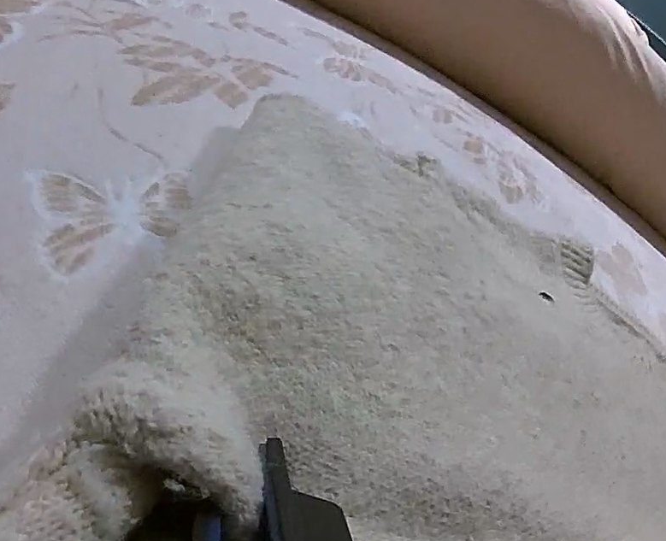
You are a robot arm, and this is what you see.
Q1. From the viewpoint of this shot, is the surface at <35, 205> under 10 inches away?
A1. yes

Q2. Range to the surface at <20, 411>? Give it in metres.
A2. 0.096 metres

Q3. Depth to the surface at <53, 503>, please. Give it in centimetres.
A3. 7.7 centimetres

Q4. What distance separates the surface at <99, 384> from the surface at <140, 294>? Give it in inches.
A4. 1.8 inches

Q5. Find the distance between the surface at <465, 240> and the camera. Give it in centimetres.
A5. 24.0 centimetres

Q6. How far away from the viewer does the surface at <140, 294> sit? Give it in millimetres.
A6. 136 millimetres

